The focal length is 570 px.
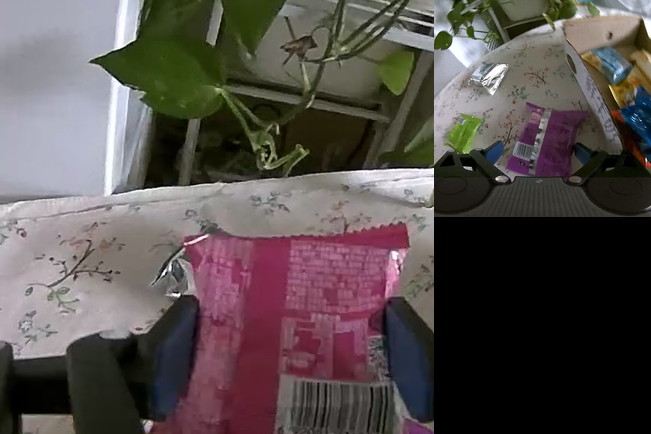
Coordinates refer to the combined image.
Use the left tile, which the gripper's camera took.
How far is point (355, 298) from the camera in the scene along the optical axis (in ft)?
0.467

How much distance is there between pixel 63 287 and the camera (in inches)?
13.92

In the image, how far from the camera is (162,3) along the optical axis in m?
0.377

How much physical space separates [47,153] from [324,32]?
20.6 centimetres

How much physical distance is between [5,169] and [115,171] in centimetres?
8.2

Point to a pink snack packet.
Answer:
(297, 311)

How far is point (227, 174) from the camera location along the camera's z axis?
833mm

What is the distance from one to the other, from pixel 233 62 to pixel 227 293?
563 mm

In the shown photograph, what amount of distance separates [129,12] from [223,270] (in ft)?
0.771

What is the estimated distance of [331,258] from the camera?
0.496 ft

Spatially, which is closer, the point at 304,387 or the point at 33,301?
the point at 304,387

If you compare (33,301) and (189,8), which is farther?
(189,8)

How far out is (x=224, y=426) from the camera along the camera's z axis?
127 millimetres

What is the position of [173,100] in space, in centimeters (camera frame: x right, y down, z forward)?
(-2.4, -6.2, 30.3)

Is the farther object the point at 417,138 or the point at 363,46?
the point at 417,138

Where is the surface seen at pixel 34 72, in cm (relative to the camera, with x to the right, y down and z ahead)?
(-11.8, -8.9, 34.3)

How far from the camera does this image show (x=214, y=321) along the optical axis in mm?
145

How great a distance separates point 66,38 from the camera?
32.7cm
